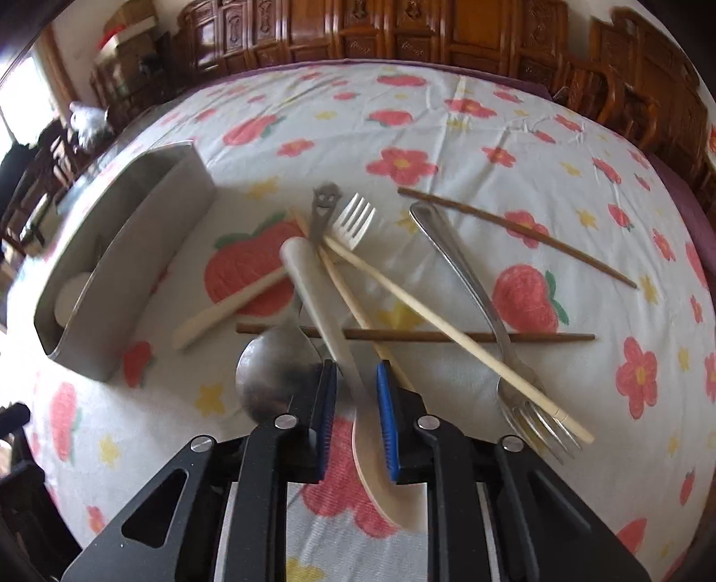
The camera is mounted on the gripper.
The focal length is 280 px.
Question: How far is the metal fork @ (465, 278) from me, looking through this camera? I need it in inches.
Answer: 5.9

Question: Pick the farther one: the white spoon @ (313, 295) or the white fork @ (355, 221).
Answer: white fork

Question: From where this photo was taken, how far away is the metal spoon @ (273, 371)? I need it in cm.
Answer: 11.7

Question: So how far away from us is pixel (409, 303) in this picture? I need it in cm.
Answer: 14.3

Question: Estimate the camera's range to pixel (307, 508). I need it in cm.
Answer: 10.2

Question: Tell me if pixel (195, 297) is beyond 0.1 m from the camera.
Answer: Yes.

